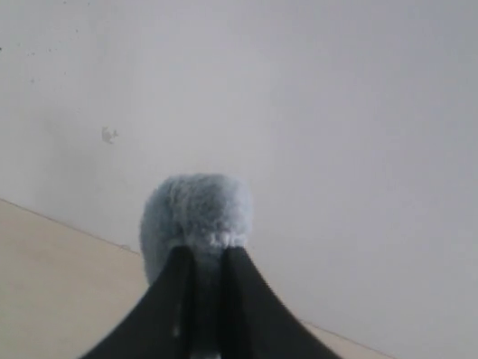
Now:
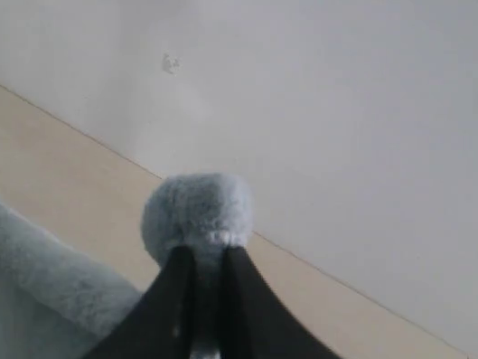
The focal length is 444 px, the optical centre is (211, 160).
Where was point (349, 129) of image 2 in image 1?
[276, 172]
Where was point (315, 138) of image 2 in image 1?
[249, 185]
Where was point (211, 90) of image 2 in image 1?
[151, 154]
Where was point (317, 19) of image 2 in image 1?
[232, 82]
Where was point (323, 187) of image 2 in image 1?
[264, 228]
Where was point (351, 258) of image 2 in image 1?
[300, 292]
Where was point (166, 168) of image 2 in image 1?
[118, 234]
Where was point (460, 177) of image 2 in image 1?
[375, 201]
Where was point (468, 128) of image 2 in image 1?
[372, 158]
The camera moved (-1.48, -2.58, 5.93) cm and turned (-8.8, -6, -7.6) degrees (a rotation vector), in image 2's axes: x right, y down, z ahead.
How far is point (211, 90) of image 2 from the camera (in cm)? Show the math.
Same point in image 1: (151, 154)
Lens distortion: small
Without the rotation = (151, 154) rotated by (8.8, 6, 7.6) degrees = (203, 81)
Parallax in y = 81 − 90 = -9 px, too small to triangulate
Depth by eye ≈ 70.7 cm
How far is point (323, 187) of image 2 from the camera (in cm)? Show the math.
Same point in image 1: (264, 228)
Lens distortion: small
Without the rotation = (264, 228) rotated by (8.8, 6, 7.6) degrees = (306, 170)
Parallax in x = 306 − 323 = -17 px
Pixels from centre = 306 − 211 = 95 px
Depth = (focal length × move right − pixels from centre × move ahead) ÷ parallax = (444 × (-1.48) − 95 × 5.93) ÷ (-17) = (-657.12 − 563.35) ÷ (-17) = -1220.47 ÷ (-17) = 71.8 cm
